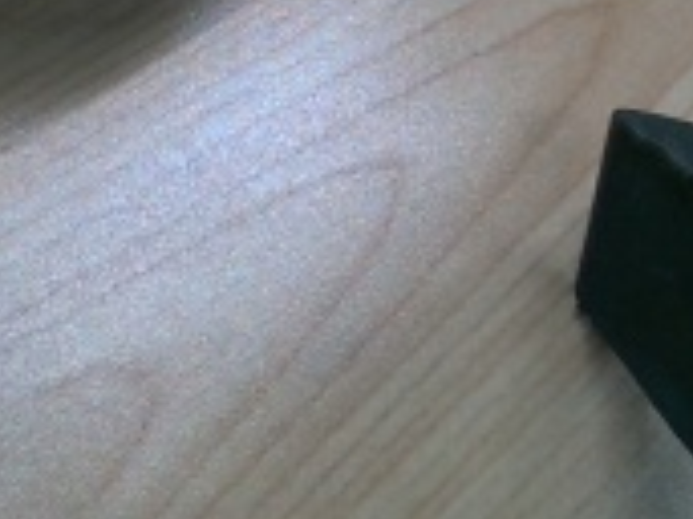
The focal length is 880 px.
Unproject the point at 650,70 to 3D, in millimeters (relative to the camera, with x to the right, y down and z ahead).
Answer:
(40, -26, 127)

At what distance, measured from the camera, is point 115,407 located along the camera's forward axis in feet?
0.32

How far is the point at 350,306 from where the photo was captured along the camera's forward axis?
0.354 ft

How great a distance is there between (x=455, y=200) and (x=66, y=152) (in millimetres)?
49

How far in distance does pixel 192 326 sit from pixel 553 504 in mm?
44

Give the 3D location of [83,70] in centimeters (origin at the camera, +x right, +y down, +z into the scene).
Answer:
(-3.4, -2.5, 11.0)

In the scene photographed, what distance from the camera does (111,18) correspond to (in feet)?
0.37

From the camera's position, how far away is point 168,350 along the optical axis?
0.332ft

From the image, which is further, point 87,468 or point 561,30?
point 561,30

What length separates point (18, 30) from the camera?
110mm

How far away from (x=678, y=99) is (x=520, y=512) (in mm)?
59

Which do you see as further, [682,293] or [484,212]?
[484,212]

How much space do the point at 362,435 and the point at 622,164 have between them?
0.04m

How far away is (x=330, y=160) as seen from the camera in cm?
11.3

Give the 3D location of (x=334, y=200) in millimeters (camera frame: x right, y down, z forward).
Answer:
(-2, -7, 112)

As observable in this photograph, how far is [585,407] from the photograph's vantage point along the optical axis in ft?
0.36

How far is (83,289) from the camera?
0.10 metres

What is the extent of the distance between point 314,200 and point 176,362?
27mm

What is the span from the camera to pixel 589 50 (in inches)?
4.98

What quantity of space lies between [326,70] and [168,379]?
0.05m
